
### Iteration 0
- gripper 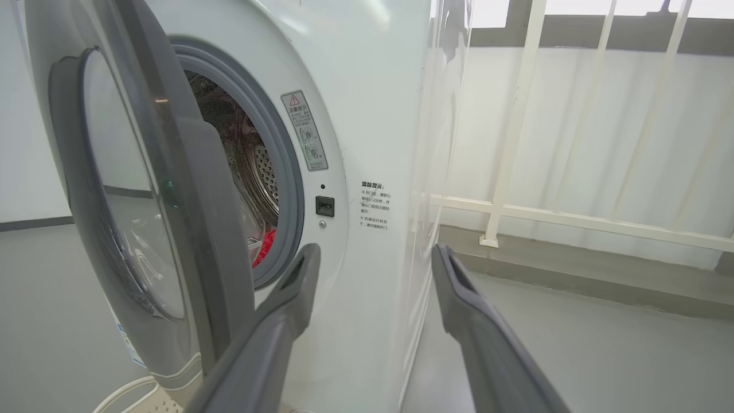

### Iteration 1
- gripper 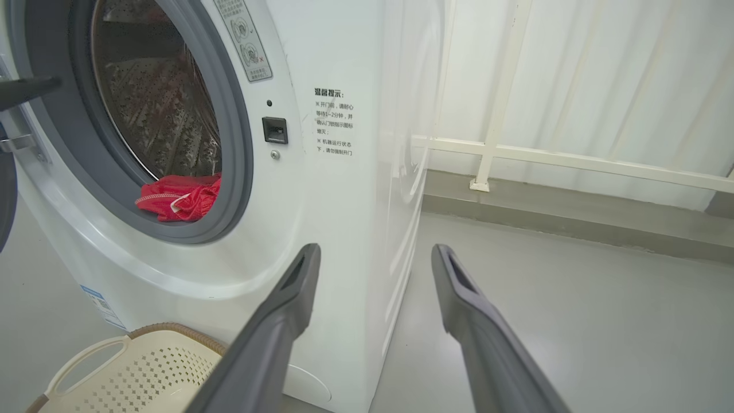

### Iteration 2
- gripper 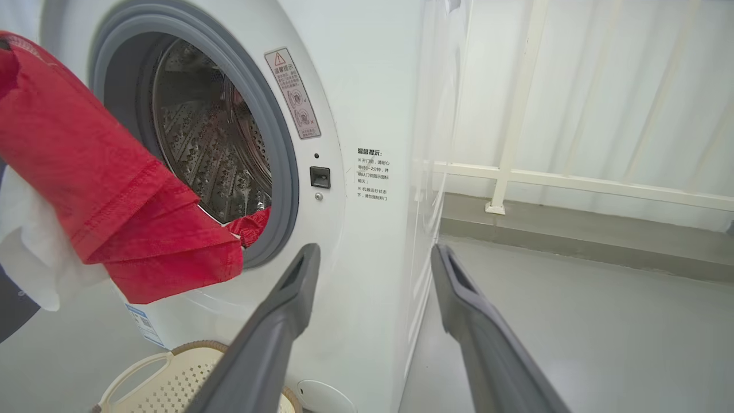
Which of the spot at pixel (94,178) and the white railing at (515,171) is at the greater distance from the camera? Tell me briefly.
the white railing at (515,171)
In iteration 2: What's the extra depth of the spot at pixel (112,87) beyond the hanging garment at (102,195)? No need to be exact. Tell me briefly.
Close to 159 mm.
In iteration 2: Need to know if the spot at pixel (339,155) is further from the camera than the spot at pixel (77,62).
No
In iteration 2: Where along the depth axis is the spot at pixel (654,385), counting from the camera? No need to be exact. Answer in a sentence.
I'd estimate 512 mm.
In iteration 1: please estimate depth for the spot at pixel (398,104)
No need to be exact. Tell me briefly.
222 mm, roughly.
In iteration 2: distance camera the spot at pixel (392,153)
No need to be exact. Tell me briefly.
Roughly 230 mm.
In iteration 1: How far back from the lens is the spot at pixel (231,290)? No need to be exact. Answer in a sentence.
The spot at pixel (231,290) sits about 354 mm away.
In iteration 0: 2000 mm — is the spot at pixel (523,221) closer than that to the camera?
Yes
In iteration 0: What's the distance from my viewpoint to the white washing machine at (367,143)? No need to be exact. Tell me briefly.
249 mm or so.
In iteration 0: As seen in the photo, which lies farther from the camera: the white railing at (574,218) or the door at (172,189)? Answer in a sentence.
My answer is the white railing.
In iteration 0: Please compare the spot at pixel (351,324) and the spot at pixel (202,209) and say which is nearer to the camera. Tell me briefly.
Should be the spot at pixel (202,209).
